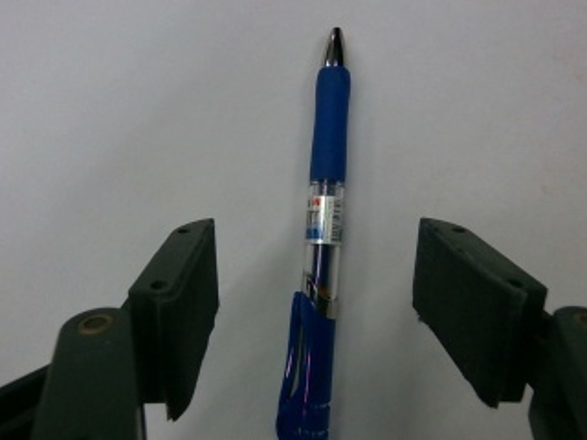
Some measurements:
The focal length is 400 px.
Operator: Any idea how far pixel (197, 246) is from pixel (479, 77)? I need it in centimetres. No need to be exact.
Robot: ~12 cm
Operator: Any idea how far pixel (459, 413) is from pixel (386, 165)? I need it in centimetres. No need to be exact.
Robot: ~8 cm
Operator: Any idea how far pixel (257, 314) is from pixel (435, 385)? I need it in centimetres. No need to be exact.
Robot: ~6 cm
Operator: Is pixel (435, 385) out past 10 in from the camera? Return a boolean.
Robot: False
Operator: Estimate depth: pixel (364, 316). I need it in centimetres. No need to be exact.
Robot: ~13 cm
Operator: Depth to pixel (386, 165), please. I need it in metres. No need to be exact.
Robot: ~0.14 m
